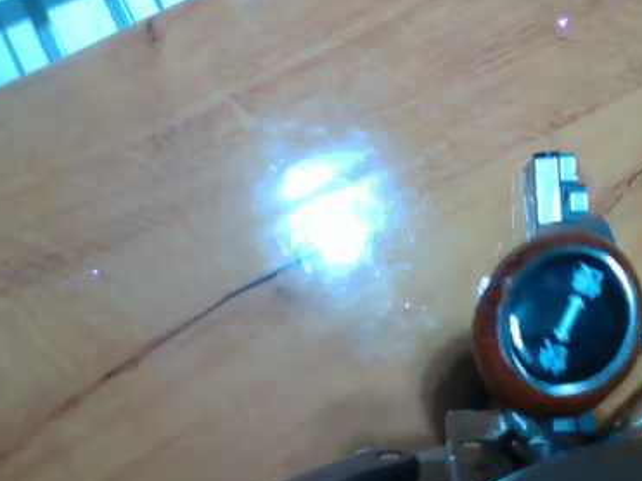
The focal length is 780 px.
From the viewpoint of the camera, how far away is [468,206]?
0.450 meters

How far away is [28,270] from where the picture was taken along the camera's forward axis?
45.3 centimetres

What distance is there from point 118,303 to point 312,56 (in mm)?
182

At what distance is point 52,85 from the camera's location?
46.3 cm

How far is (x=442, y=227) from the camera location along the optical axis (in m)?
0.449

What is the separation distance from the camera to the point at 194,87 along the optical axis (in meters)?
0.461

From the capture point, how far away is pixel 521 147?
452 millimetres

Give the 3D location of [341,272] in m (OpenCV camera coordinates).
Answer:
(0.012, 0.018, 0.448)

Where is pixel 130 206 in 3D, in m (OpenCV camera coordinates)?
(-0.110, -0.019, 0.455)

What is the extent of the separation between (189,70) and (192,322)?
0.483 ft

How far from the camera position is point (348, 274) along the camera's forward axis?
448 mm

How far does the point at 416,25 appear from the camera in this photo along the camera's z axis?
1.513ft

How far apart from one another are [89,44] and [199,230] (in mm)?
129

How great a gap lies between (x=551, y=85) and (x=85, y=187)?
277 millimetres

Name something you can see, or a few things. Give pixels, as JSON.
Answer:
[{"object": "knob", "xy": [558, 322]}]
